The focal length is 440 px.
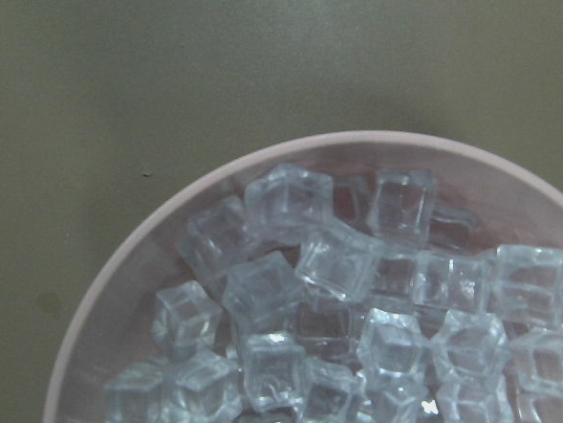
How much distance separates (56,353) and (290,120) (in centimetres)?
17.1

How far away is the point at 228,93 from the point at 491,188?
13.7 centimetres

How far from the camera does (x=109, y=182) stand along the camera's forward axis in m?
0.227

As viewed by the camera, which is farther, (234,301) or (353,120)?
(353,120)

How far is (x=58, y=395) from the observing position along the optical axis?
131 millimetres

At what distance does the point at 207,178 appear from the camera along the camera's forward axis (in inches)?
5.17

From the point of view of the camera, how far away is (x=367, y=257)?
0.165 m

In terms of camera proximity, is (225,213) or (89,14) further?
(89,14)

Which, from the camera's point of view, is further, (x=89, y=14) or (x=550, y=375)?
(x=89, y=14)

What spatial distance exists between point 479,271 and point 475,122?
0.334 ft

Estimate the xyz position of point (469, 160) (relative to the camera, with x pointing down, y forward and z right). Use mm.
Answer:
(-16, 137, 58)

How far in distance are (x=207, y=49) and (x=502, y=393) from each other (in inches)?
8.09

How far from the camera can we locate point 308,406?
169mm

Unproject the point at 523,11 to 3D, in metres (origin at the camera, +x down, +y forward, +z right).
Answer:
(-0.106, 0.234, 0.128)

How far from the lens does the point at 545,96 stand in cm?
23.6

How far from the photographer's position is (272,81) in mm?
229

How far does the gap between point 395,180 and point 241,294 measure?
0.072 meters

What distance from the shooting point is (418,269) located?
0.553 feet

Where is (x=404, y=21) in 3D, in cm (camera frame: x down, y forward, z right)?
(-9.9, 23.1, 6.4)

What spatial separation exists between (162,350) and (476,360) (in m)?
0.124

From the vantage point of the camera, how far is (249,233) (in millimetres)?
156
